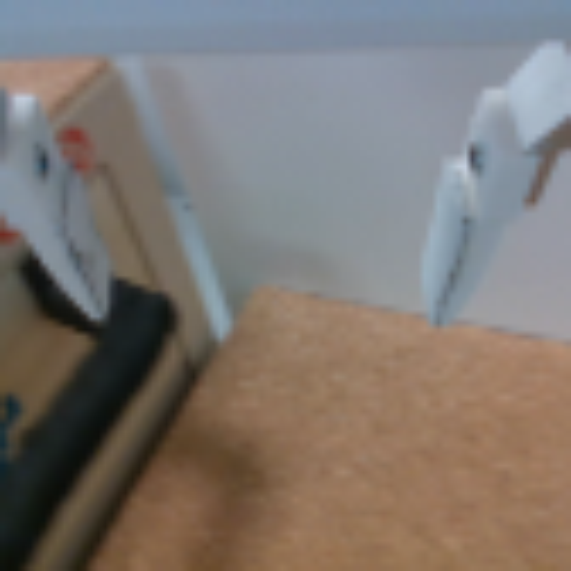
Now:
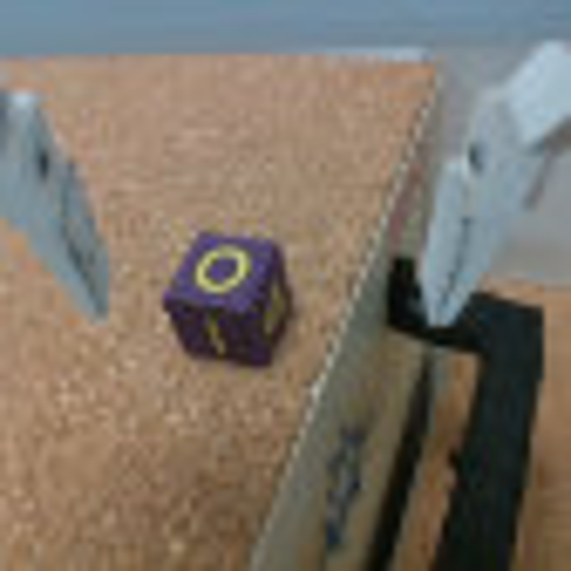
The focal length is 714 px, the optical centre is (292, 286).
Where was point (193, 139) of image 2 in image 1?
out of view
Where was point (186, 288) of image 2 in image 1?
out of view
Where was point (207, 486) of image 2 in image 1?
out of view
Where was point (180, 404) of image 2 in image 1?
out of view
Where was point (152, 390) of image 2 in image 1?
out of view
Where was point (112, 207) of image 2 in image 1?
out of view
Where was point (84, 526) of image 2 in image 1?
out of view
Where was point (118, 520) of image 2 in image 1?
out of view
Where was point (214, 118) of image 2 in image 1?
out of view
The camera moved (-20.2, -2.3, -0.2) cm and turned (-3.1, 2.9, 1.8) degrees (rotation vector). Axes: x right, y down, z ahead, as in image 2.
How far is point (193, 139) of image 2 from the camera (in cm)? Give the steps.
Same point in image 1: out of view, so can't triangulate
Estimated depth ≈ 37.9 cm
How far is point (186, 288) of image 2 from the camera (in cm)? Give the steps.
Same point in image 1: out of view, so can't triangulate
Estimated depth ≈ 25.6 cm
